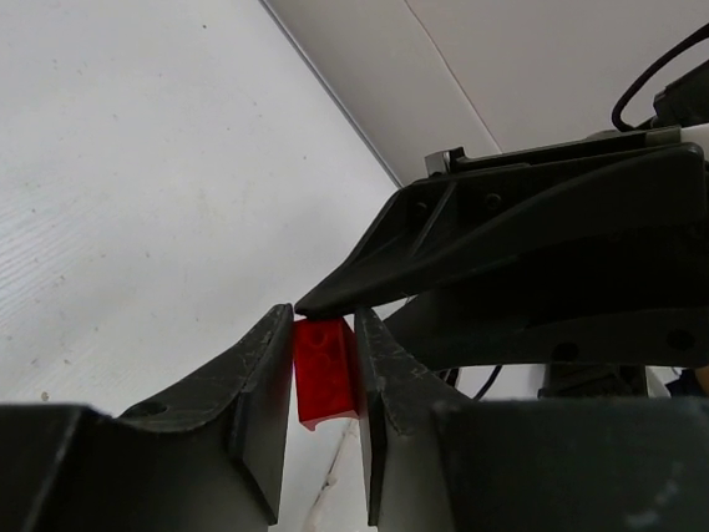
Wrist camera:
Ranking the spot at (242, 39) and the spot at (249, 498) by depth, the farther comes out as the spot at (242, 39).
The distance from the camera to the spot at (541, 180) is 16.4 cm.
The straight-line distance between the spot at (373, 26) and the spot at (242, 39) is 22.0 cm.
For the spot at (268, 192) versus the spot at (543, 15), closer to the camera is the spot at (268, 192).
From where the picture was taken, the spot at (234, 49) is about 59.0 cm away.
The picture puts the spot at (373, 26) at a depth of 73.0 cm.
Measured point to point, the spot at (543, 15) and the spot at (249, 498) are 73.7 cm apart.
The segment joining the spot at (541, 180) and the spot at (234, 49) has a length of 53.0 cm.
